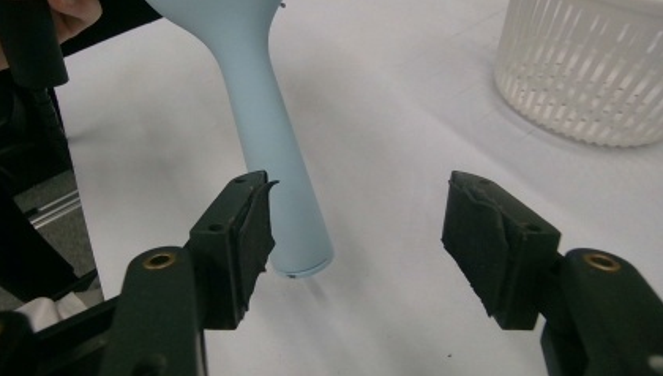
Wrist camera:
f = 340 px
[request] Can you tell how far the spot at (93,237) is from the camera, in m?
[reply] around 0.226 m
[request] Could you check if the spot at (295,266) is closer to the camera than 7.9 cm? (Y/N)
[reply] N
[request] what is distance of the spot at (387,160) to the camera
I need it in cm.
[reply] around 23.5 cm
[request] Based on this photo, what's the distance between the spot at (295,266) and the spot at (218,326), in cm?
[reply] around 7.4 cm
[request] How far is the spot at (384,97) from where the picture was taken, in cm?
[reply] around 27.5 cm
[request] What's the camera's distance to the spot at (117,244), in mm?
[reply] around 220 mm
